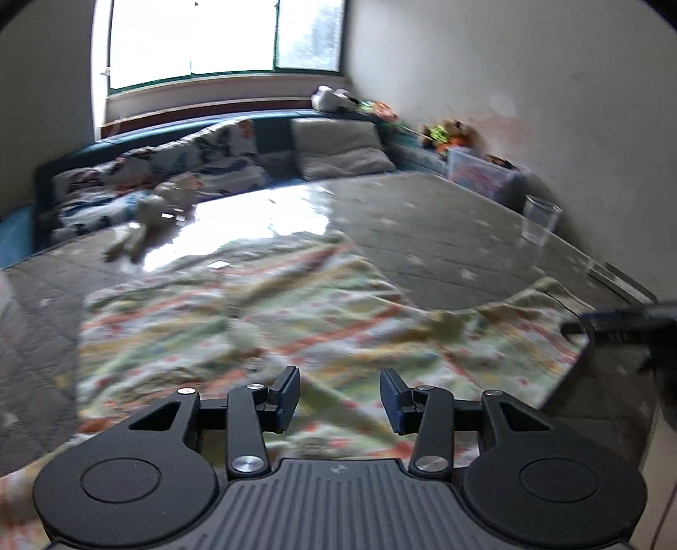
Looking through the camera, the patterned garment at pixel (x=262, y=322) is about 0.29 m away.
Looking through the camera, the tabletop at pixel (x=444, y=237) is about 0.47 m away.
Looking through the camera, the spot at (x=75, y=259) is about 0.35 m away.
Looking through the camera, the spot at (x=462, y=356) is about 0.27 m away.
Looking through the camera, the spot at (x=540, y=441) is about 0.06 m away.
